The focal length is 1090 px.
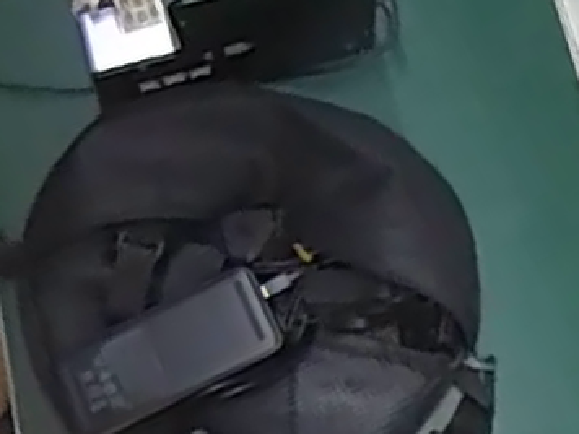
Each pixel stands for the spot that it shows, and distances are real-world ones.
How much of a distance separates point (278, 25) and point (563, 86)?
20.7cm

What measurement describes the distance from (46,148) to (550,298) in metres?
0.348

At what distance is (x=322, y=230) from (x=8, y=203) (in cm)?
23.7

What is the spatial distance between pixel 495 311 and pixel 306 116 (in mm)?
172

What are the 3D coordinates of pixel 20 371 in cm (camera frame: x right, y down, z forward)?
(-16.8, 9.6, 70.6)

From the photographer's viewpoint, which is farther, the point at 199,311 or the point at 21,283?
the point at 21,283

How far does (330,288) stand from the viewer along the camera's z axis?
2.151 ft

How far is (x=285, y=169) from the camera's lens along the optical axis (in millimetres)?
649

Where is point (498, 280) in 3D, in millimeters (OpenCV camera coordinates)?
(133, 41, 688)

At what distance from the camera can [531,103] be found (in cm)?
71.7

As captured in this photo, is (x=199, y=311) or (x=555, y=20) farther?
(x=555, y=20)

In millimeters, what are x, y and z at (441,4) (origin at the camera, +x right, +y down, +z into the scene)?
(104, -146, 731)

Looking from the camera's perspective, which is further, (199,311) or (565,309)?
(565,309)

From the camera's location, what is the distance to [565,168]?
70.3 centimetres

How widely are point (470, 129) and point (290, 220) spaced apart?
0.146 metres

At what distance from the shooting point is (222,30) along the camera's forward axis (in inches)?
24.56

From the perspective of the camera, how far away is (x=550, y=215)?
69.8 cm

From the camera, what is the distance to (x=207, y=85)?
0.683m

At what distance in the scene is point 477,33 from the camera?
2.388 feet

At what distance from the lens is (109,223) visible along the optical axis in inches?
25.64

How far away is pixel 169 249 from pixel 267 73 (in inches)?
5.05
